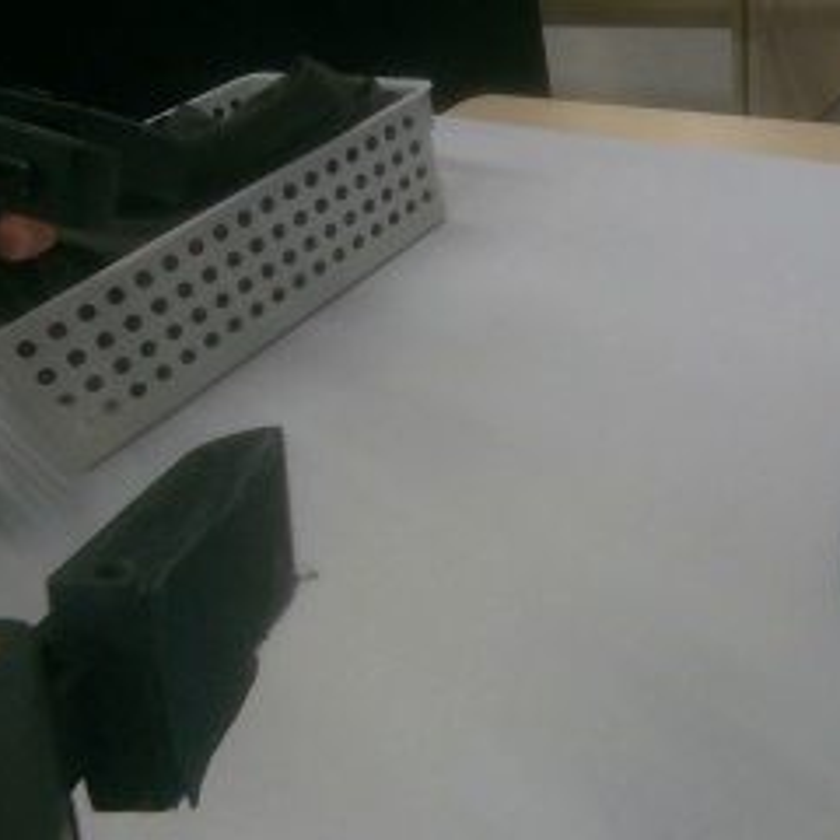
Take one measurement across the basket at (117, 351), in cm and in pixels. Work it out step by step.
Physical size ≈ 26.7 cm
Edges: (5, 394), (436, 169)
Size in pixels = √((436 − 5)² + (394 − 169)²) = 486 px
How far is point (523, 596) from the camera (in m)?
0.27
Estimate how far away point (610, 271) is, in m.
0.41
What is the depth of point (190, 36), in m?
0.91
